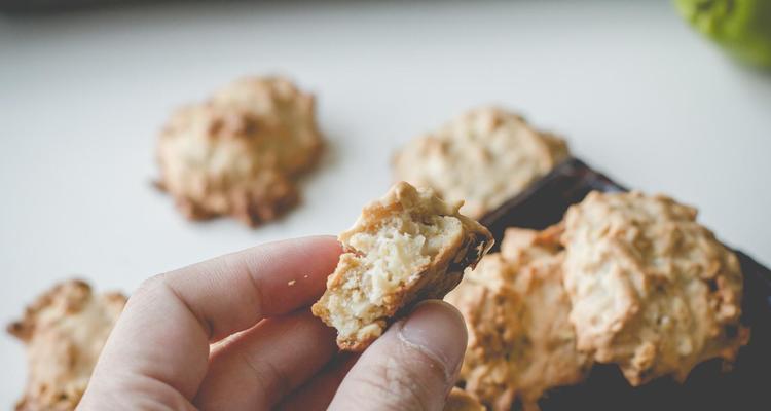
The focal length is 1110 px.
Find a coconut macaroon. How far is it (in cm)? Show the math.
Position in the image: (651, 285)
Edges: (579, 204), (729, 361)
Span in pixels = sqrt((729 - 579)^2 + (361 - 204)^2) = 217 px
Actual span: about 5.7 cm
Distance = focal length * actual span / span in pixels = 1110 * 5.7 / 217 = 29.2 cm
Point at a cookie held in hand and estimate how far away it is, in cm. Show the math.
Position in the image: (397, 262)
Edges: (327, 324), (461, 202)
Span in pixels = sqrt((461 - 327)^2 + (324 - 202)^2) = 181 px
Actual span: about 4.1 cm
Distance = focal length * actual span / span in pixels = 1110 * 4.1 / 181 = 25.1 cm
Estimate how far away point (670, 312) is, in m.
0.29
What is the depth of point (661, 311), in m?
0.29
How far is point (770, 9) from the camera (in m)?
0.38
